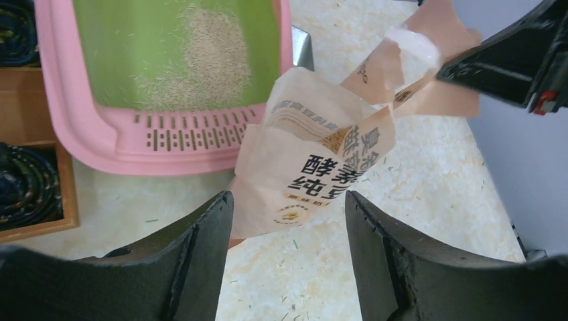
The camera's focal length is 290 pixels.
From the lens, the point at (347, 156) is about 0.22 m away.
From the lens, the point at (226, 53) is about 0.46 m away.
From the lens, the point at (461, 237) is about 0.60 m away.
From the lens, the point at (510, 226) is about 0.68 m away.
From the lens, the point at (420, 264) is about 0.06 m away.
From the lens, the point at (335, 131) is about 0.22 m away.
